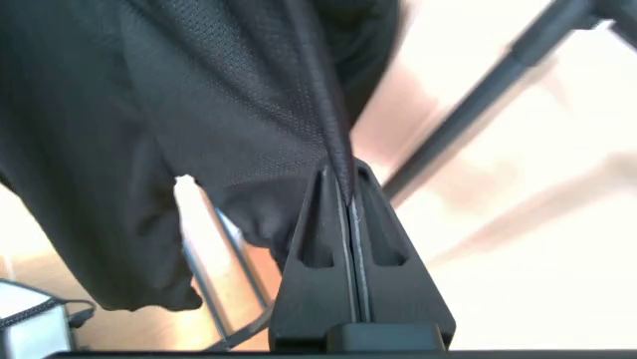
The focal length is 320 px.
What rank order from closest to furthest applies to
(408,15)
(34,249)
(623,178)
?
(623,178) → (408,15) → (34,249)

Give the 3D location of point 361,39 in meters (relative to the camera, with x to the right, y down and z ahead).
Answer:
(0.074, -0.236, 0.539)

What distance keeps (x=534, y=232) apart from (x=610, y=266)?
0.100 m

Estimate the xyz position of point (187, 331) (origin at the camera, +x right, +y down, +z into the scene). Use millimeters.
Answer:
(-412, 479, 1003)

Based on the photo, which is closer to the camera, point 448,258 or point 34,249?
point 448,258

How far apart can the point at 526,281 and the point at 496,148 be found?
231mm

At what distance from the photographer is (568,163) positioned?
0.447 meters

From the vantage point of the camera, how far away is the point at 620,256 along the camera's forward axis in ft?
1.366

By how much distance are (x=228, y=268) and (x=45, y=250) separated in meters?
0.542

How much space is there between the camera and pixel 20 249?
2.999 ft

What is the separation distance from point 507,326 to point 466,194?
254 millimetres

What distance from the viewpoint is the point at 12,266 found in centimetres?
88.7

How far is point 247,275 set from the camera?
3.763 feet

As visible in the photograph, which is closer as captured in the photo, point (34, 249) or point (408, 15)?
point (408, 15)

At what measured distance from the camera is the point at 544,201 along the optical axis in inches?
19.25

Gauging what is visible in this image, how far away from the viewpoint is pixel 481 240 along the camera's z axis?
60.4 centimetres

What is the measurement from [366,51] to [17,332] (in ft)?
2.952

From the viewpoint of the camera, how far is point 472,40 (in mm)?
476

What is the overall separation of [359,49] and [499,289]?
50.1 cm

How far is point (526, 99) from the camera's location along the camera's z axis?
18.01 inches

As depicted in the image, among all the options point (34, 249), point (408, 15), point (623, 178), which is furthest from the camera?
point (34, 249)

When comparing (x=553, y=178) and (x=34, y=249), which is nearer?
(x=553, y=178)

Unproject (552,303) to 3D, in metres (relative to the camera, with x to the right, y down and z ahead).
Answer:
(0.373, 0.197, 0.505)
